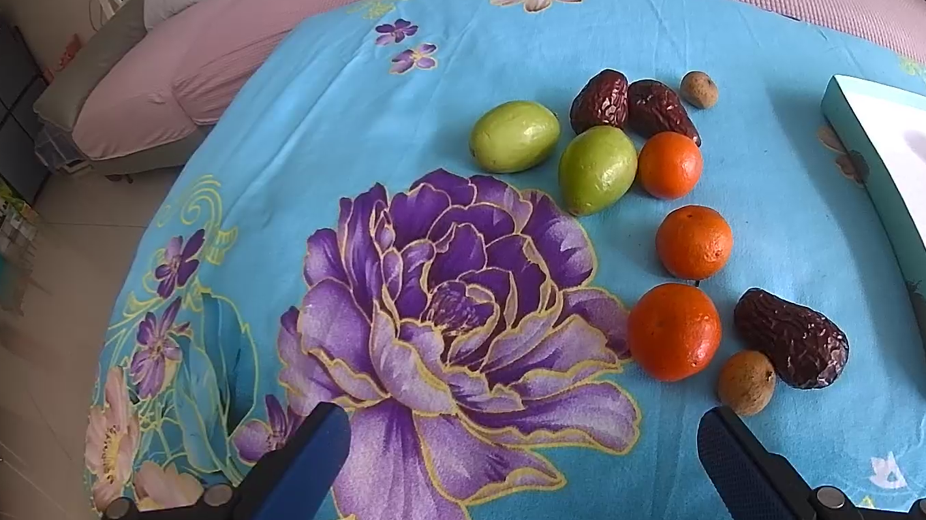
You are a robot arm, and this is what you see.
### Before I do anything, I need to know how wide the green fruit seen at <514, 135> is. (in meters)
Roughly 0.05 m.

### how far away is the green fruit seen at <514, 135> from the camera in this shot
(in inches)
Depth: 8 in.

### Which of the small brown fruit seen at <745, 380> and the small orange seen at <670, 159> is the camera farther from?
The small orange is deeper.

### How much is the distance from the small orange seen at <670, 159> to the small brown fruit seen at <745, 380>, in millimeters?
Around 110 mm, point to point.

